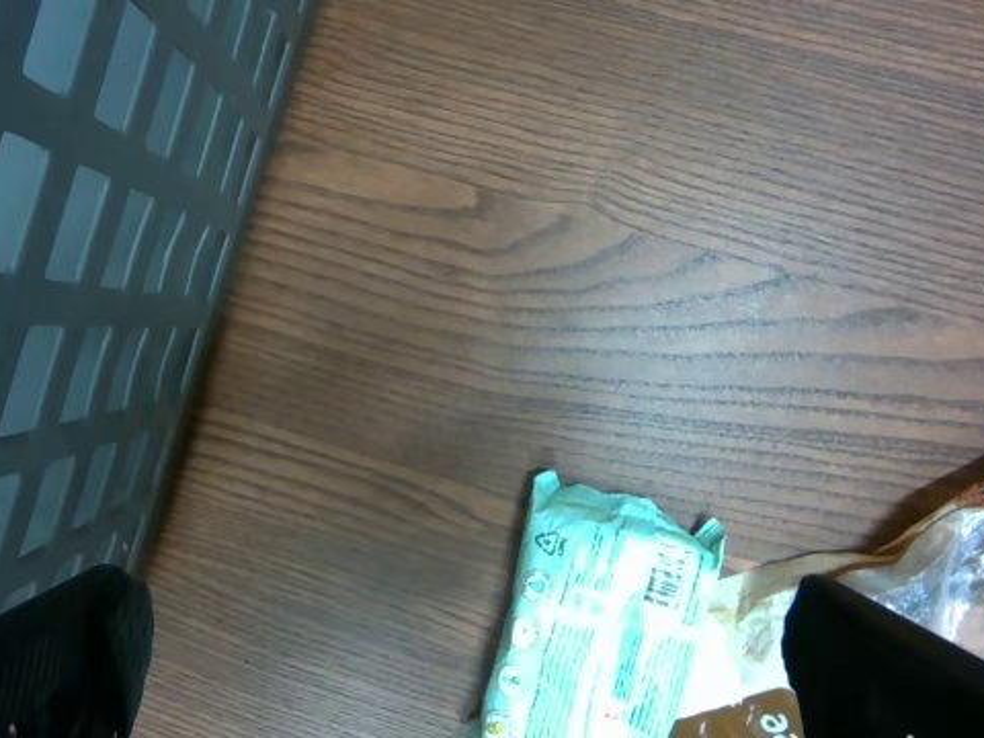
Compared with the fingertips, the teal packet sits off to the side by 6.2 cm to the right.
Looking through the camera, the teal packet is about 25.7 cm away.
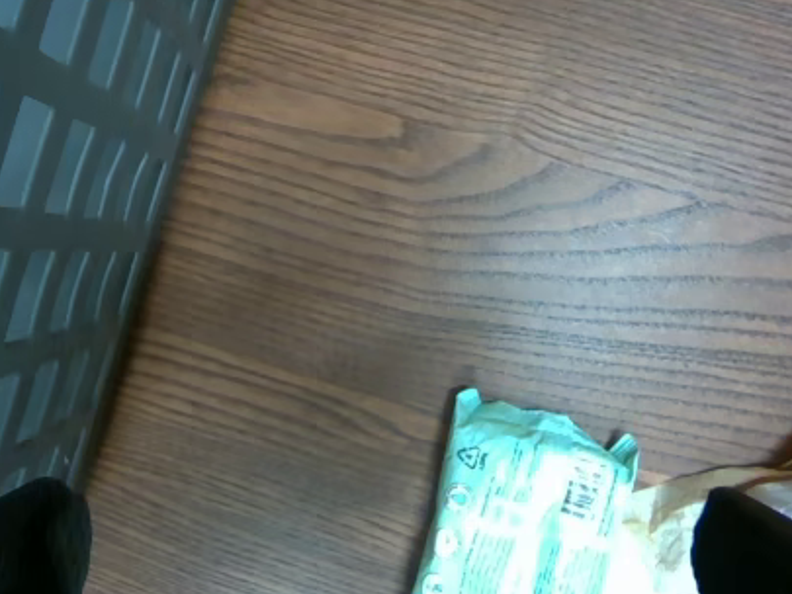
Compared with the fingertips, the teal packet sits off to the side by 6.2 cm to the right.
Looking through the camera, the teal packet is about 25.7 cm away.
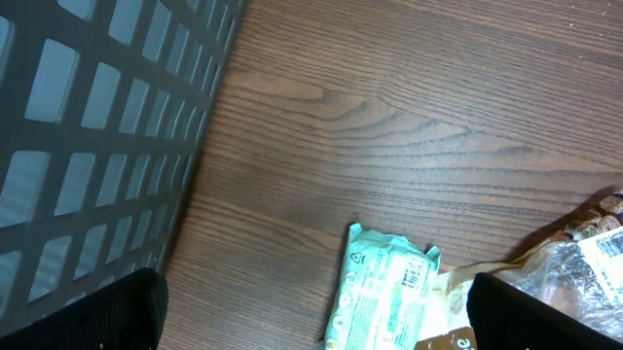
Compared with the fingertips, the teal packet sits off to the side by 6.2 cm to the right.
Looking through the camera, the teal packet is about 25.7 cm away.
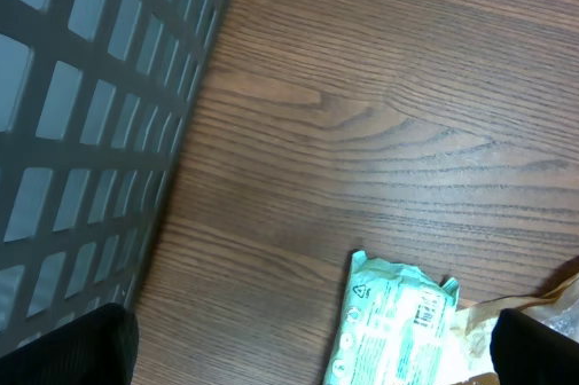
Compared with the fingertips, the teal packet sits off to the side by 6.2 cm to the right.
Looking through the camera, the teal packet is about 25.7 cm away.
